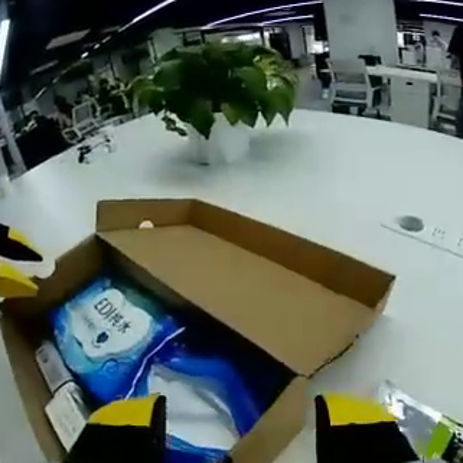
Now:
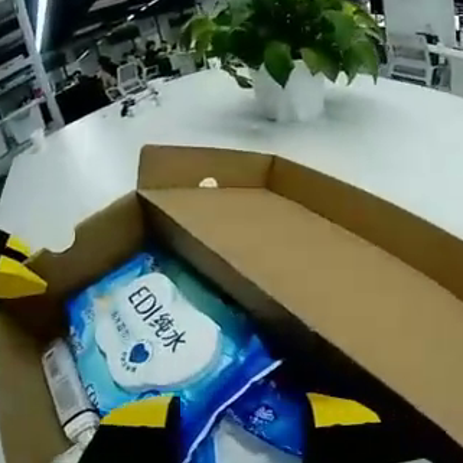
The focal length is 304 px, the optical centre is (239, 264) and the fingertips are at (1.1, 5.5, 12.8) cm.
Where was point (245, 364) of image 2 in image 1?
[164, 331]
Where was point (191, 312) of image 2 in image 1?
[134, 310]
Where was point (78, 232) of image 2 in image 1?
[57, 264]
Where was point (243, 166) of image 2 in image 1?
[171, 210]
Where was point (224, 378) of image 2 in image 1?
[153, 341]
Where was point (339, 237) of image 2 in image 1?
[238, 255]
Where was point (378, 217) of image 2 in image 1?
[267, 238]
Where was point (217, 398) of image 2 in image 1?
[149, 353]
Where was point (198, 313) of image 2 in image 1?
[138, 310]
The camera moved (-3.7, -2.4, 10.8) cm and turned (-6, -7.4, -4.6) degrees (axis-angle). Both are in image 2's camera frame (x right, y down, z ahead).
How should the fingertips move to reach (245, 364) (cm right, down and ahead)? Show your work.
In image 1: (164, 331)
Lens distortion: small
With the camera's turn undone = (164, 331) rotated by (6, 7.4, 4.6) degrees = (202, 293)
Shift in y = 293 − 364 = -71 px
Pixels from centre = 293 − 264 = 29 px
Depth = (focal length × move down − pixels from centre × move ahead) / shift = (304 × (-2.4) − 29 × 10.8) / (-71) = (-729.6 − 313.2) / (-71) = -1042.8 / (-71) = 14.7 cm
Right of the camera ≈ 0.3 cm
Down from the camera ≈ 5.0 cm
Offset = (right, down, depth) − fingertips = (0.3, 5.0, 14.7) − (1.1, 5.5, 12.8) = (-0.8, -0.5, 1.9) cm
Between the fingers? no
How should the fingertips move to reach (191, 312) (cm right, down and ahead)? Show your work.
In image 1: (134, 310)
Lens distortion: small
With the camera's turn undone = (134, 310) rotated by (6, 7.4, 4.6) degrees = (175, 270)
Shift in y = 270 − 312 = -42 px
Pixels from centre = 270 − 264 = 6 px
Depth = (focal length × move down − pixels from centre × move ahead) / shift = (304 × (-2.4) − 6 × 10.8) / (-42) = (-729.6 − 64.8) / (-42) = -794.4 / (-42) = 18.9 cm
Right of the camera = (x − centre x) × depth / focal length = (191 − 239) × 18.9 / 304 = -3.0 cm
Down from the camera = (y − centre y) × depth / focal length = (312 − 264) × 18.9 / 304 = 3.0 cm
Offset = (right, down, depth) − fingertips = (-3.0, 3.0, 18.9) − (1.1, 5.5, 12.8) = (-4.1, -2.5, 6.1) cm
Between the fingers? no
